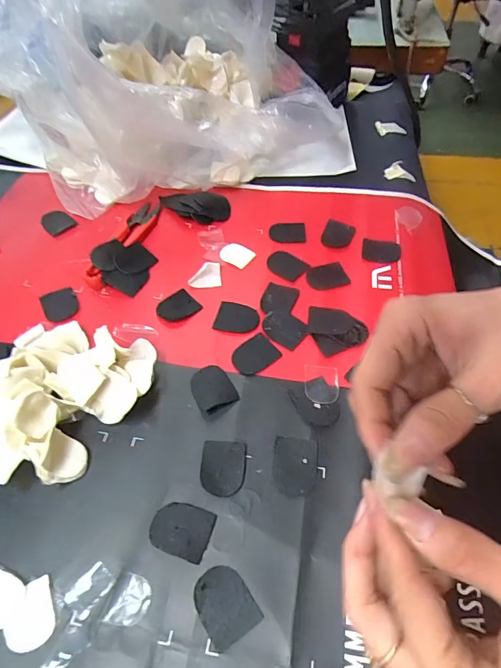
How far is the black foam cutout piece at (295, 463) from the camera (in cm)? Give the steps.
Edges: (294, 437), (294, 498)
Actual span ≈ 3.7 cm
Span in pixels = 498 - 437 = 61 px
Focal length ≈ 410 px
Distance from the camera = focal length × actual span / span in pixels = 410 × 3.7 / 61 = 24.9 cm
